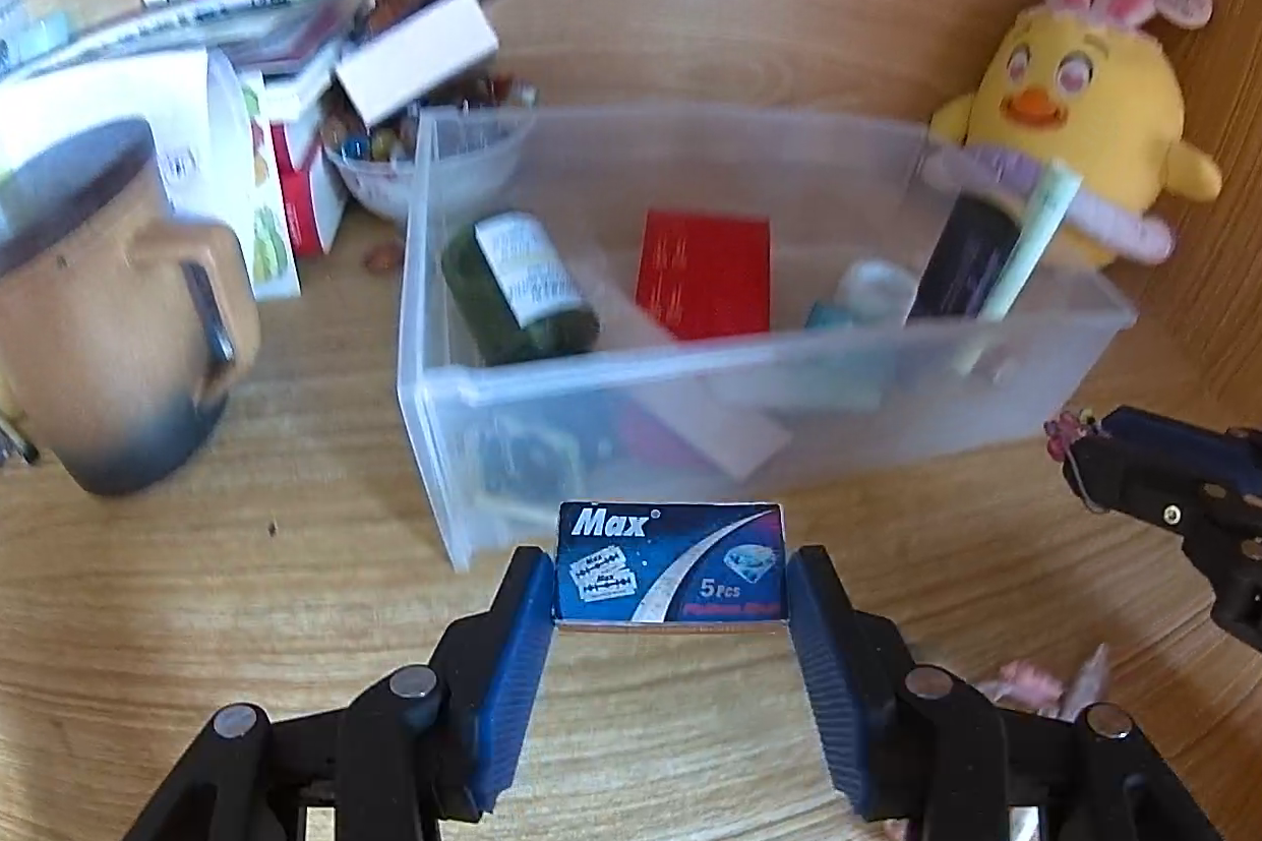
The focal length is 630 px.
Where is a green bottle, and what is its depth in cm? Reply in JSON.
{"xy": [518, 297], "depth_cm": 19.4}
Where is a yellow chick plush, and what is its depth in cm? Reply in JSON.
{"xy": [1077, 85], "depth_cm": 26.9}
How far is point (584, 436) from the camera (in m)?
0.15
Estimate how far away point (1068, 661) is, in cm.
17.5
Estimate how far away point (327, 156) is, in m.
0.25
